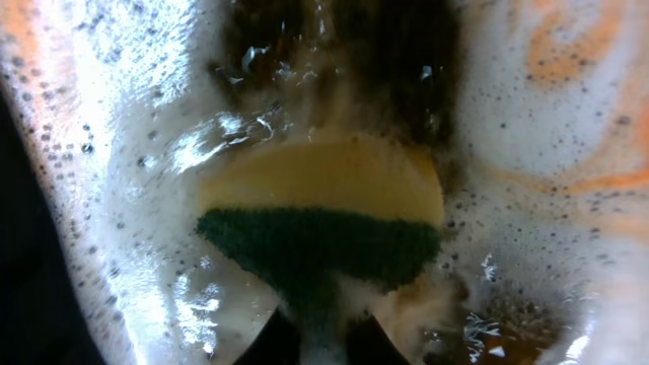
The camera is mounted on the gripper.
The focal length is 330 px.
* **point-to-point distance the sponge at [322, 204]–the surface at [40, 150]:** 0.065 meters.
* **the orange tray floor at [556, 63] range from camera:** 0.069 meters.
* **sensor-to-sponge at [322, 204] distance:** 0.073 meters.
